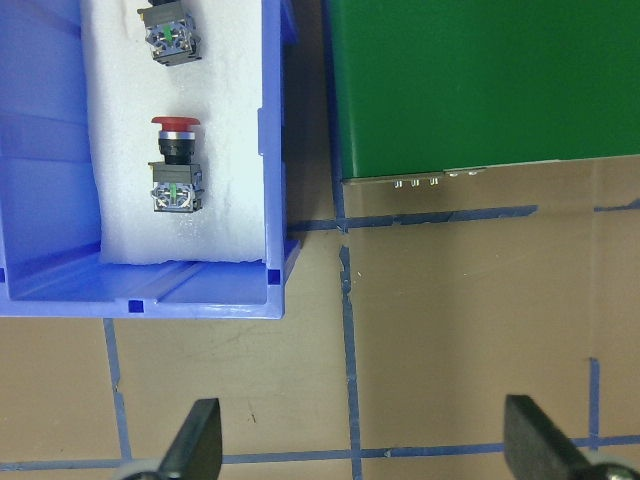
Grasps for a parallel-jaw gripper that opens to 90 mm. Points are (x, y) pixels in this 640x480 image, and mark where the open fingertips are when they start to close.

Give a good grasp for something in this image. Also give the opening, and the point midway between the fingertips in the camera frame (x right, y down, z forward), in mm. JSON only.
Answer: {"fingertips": [[144, 166], [212, 166]], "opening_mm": 60, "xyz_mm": [-125, -66, 404]}

